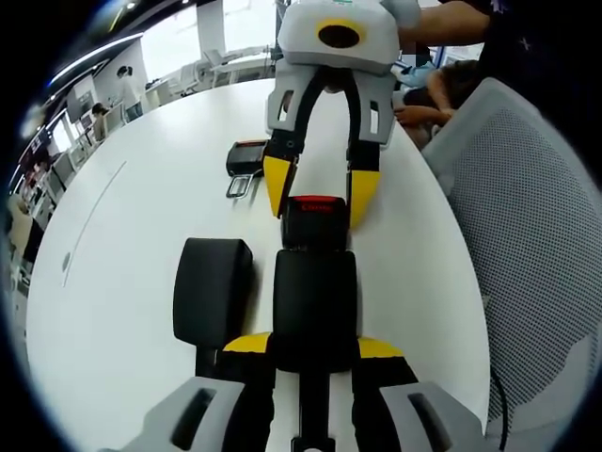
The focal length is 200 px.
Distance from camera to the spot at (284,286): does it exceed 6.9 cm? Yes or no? yes
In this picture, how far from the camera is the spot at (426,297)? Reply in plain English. Close to 14.0 cm.
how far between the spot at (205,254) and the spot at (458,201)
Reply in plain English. Straight line: 28.2 cm.
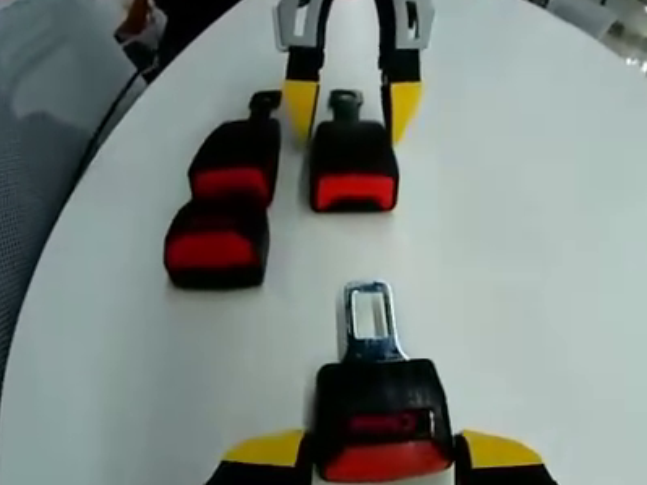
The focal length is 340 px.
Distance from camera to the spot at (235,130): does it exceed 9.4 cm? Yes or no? yes
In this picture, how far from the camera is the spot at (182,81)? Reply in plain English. Close to 35.0 cm.
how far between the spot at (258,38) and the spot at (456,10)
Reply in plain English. Straight line: 48.0 cm.
